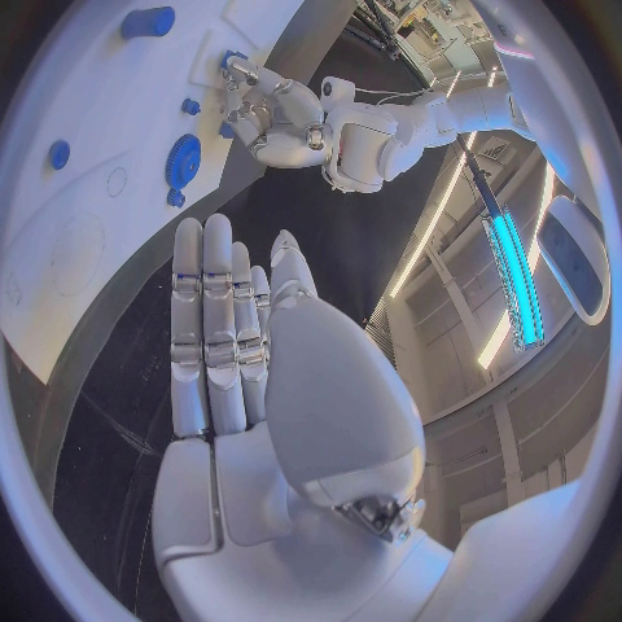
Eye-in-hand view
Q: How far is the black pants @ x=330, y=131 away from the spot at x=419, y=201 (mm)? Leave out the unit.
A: No black pants in this image
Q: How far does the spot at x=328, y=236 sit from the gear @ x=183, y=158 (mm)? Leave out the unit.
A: 1088
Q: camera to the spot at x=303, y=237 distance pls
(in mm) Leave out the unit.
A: 1142
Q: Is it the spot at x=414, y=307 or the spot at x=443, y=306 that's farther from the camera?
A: spot at x=414, y=307
